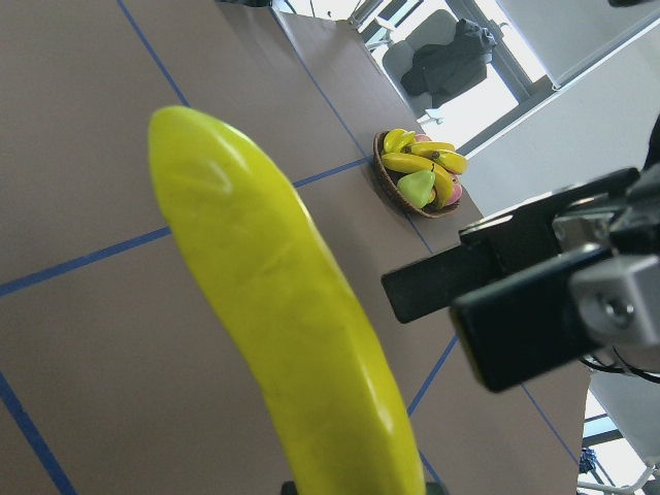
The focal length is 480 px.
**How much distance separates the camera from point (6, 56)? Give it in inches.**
about 21.5 inches

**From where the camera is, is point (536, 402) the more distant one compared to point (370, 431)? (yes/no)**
yes

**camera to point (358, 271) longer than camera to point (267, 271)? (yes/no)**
yes

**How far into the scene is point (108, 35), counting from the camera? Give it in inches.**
about 26.6 inches

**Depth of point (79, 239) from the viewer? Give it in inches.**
about 19.8 inches

